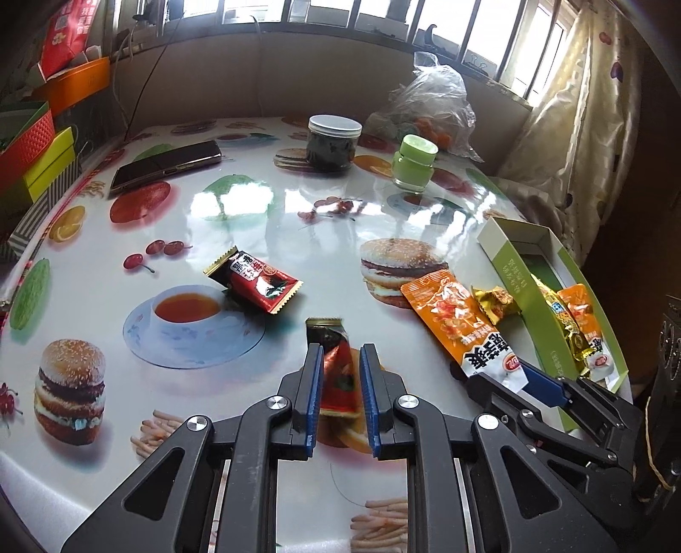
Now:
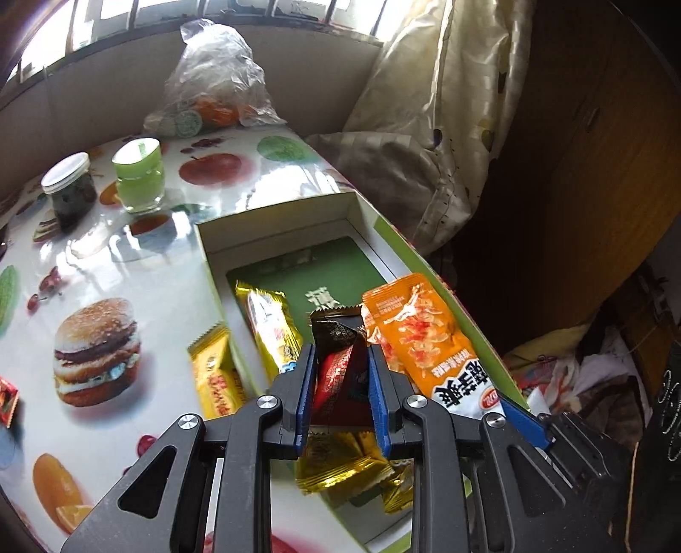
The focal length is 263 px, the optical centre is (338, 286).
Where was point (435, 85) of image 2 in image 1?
[571, 157]
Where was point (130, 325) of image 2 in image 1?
[441, 263]
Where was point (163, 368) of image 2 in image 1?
hidden
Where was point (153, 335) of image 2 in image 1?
[461, 275]
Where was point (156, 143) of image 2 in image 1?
[435, 146]
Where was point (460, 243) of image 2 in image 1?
hidden
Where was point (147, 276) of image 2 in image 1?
[442, 236]
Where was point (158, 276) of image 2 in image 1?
[450, 240]
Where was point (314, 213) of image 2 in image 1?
[529, 235]
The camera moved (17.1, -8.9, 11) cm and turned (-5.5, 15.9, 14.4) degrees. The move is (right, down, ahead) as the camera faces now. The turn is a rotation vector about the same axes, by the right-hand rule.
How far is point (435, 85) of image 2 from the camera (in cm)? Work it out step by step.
In image 1: (571, 157)
Lens distortion: too large to triangulate
Depth by eye ≈ 39.2 cm
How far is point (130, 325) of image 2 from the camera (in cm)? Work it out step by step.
In image 1: (441, 263)
Lens distortion: too large to triangulate
Depth by eye ≈ 14.3 cm
